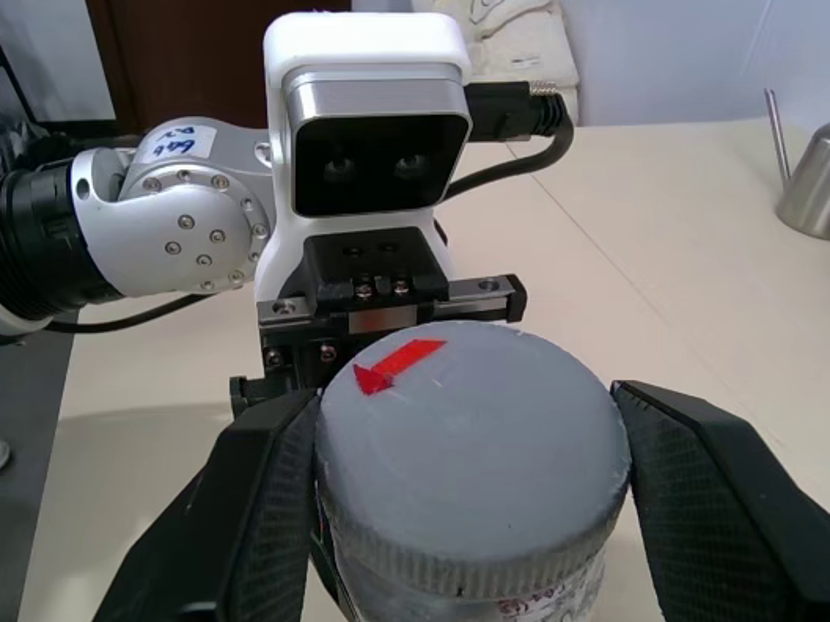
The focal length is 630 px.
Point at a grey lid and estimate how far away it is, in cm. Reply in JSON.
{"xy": [473, 476], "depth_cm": 8.7}
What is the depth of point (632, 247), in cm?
53.5
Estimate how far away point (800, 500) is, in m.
0.065
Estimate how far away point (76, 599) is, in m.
0.278
